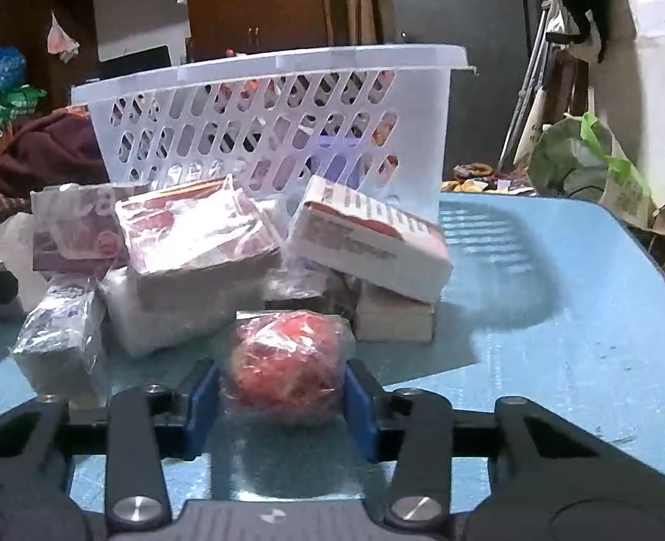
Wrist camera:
Is the wrapped red packet near 286,366 nearer than 30 centimeters to the camera or not? (yes/no) Answer: Yes
Note to self: check how much farther point 131,87 is from the camera than point 98,243. In centimetres, please. Answer in a sentence. Answer: Point 131,87 is 6.2 centimeters farther back.
Which is closer: point 455,96, point 660,250? Answer in a sentence. Answer: Point 660,250 is closer to the camera.
